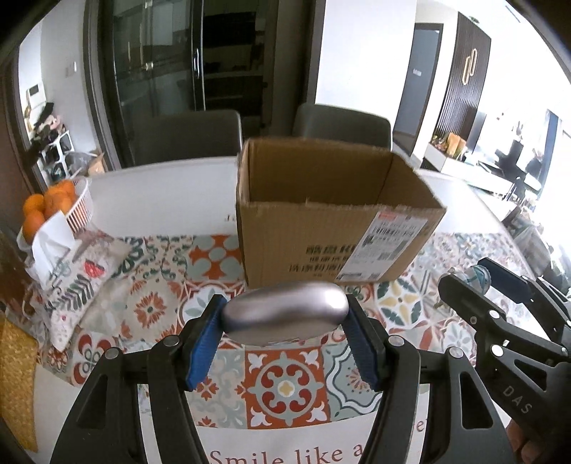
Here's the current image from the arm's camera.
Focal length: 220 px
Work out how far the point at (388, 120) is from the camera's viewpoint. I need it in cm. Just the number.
66.5
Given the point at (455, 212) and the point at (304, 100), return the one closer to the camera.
point at (455, 212)
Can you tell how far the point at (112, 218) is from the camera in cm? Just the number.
37.7
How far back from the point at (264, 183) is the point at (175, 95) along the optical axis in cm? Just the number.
75.5
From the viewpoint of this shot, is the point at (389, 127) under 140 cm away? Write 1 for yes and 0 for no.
1
